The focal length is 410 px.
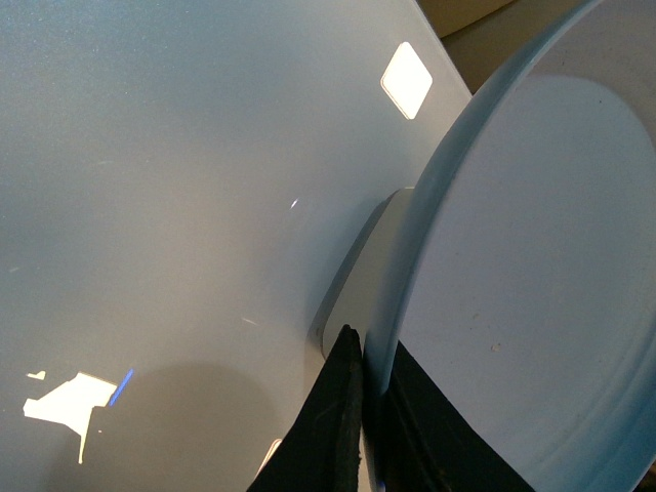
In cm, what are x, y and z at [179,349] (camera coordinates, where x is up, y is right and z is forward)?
(-9.0, -13.6, 37.7)

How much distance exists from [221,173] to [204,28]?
13.3cm

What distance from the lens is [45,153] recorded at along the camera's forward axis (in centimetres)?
30.5

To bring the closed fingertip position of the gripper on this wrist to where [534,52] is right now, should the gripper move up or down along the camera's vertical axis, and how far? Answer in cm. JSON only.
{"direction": "up", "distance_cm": 6.4}

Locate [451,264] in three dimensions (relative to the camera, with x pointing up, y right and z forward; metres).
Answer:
(-0.004, 0.036, 0.120)

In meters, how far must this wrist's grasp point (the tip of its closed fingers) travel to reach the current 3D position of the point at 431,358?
0.035

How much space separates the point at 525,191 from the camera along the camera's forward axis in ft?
0.429

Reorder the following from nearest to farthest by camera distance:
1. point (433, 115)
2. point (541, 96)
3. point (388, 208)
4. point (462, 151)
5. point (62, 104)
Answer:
point (462, 151) → point (541, 96) → point (62, 104) → point (388, 208) → point (433, 115)

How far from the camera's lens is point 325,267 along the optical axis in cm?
47.6

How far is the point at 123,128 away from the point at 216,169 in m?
0.086

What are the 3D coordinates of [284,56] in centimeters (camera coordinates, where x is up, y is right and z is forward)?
(20.5, -4.5, 42.9)

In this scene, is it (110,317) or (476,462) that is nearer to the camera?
(476,462)

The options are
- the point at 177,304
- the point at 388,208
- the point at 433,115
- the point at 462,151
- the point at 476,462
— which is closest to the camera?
the point at 476,462

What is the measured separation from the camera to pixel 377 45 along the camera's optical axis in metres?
0.510

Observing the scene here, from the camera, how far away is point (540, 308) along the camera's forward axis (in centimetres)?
15.1

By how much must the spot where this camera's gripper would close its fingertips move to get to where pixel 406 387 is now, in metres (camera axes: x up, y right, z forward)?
(-0.004, 0.006, -0.026)

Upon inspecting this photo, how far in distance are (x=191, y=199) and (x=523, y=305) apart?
0.312 meters

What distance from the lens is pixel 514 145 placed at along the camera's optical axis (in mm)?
123

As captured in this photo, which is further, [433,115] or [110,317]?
[433,115]

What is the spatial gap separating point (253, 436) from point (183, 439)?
0.250ft

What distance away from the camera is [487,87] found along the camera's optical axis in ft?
0.291

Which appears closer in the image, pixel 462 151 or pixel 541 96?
pixel 462 151

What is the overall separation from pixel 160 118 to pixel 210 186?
72mm

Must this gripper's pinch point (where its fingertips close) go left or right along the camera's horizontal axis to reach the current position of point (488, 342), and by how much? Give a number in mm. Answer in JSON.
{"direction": "right", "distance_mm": 46}

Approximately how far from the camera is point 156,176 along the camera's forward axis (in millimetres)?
357

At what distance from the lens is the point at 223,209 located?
0.398 m

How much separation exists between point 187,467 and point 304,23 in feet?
1.544
